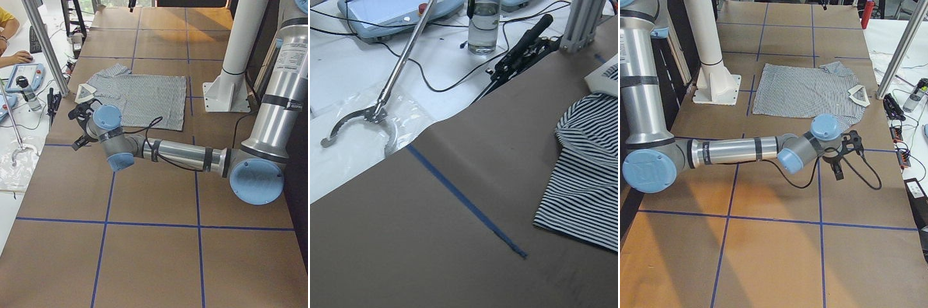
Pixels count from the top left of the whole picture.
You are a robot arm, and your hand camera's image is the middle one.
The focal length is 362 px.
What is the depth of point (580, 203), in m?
0.50
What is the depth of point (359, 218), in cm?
51.8
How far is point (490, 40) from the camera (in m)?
0.85
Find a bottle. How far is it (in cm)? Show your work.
Pixel: (484, 27)
Opposite edges: (469, 27), (497, 27)
Size in pixels = 497 - 469 = 28 px
Physical size ≈ 6.6 cm
Depth = focal length × physical size / size in pixels = 362 × 6.6 / 28 = 85.3 cm
